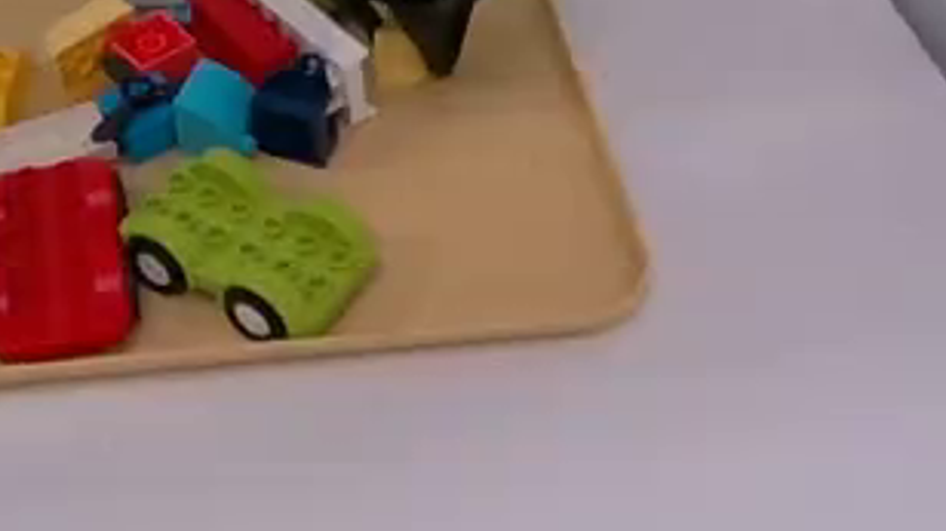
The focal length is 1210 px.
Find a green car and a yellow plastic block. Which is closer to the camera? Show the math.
Green car: pixel (213, 231), depth ~ 48.5 cm
Yellow plastic block: pixel (78, 38), depth ~ 56.1 cm
Compare the depths: 48.5 < 56.1
Closer: green car
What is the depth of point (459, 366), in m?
0.47
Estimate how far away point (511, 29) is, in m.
0.60
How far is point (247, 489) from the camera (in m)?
0.43
